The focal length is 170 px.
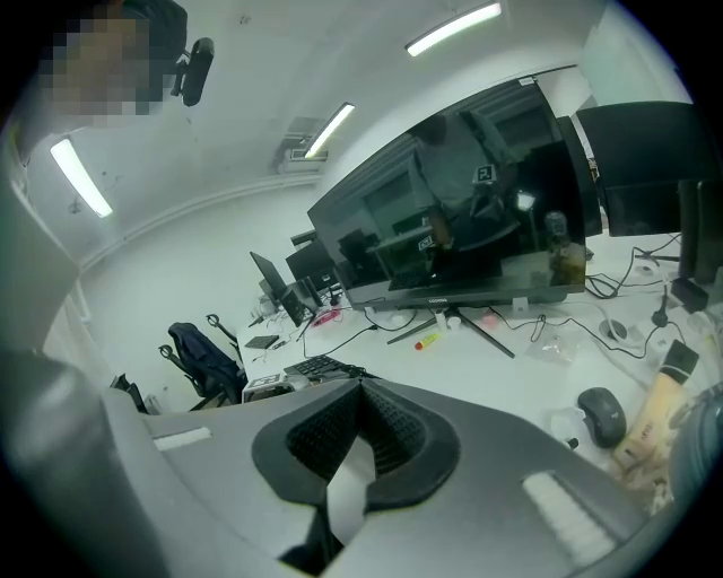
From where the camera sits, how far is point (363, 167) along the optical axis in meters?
0.34

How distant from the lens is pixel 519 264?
24.4 centimetres

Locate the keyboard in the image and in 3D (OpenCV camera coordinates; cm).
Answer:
(321, 368), at (-10.4, 19.5, 41.3)

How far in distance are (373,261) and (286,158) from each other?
3.73 metres

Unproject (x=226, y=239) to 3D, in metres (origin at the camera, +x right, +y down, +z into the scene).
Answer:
(-2.485, -0.978, 2.589)

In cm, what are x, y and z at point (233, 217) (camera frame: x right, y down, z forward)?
(-245.1, -144.7, 265.5)

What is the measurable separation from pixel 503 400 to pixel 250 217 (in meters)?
3.96

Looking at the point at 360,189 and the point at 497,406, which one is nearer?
the point at 497,406

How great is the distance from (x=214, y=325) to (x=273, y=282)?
6.659 ft

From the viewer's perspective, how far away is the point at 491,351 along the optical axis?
1.012 feet

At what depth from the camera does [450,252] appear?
32.2 cm

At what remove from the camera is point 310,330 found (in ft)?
3.05

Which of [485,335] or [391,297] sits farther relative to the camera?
[391,297]

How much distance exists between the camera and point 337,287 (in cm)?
132.2

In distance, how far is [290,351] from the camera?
0.78 m

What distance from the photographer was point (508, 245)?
9.54 inches

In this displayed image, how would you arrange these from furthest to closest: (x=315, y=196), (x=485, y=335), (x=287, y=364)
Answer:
(x=315, y=196)
(x=287, y=364)
(x=485, y=335)

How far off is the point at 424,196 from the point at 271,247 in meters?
3.48
